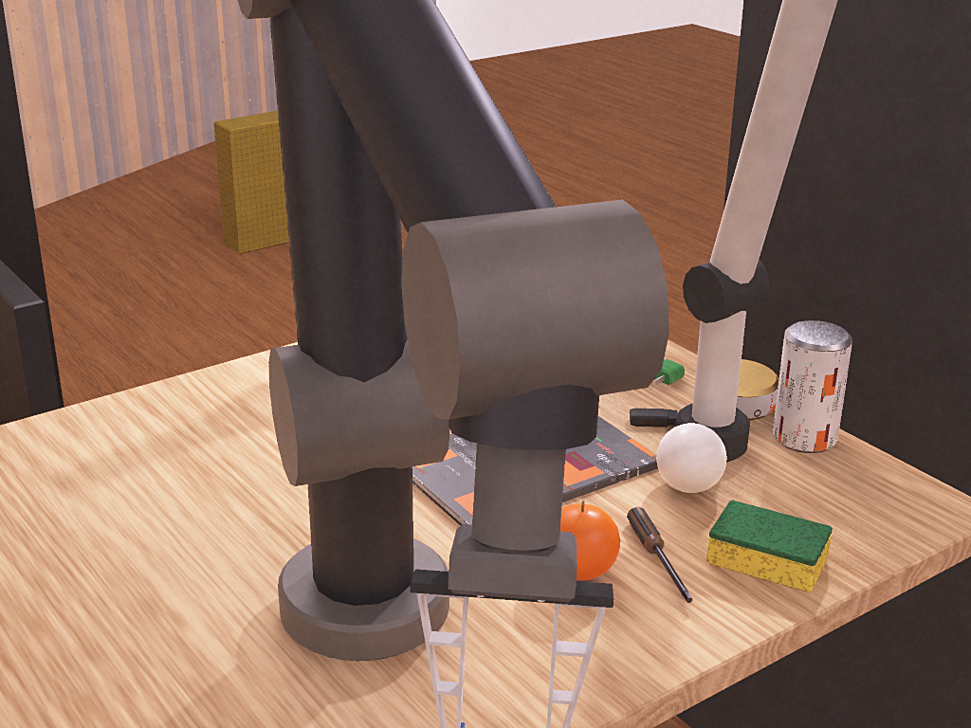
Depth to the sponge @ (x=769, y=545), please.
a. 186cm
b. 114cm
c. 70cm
b.
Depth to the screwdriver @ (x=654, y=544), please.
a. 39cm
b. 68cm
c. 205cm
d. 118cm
d.
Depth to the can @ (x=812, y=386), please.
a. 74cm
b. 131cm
b.
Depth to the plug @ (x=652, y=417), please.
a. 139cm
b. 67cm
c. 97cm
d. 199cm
a.
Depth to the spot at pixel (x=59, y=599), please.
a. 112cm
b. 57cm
a.
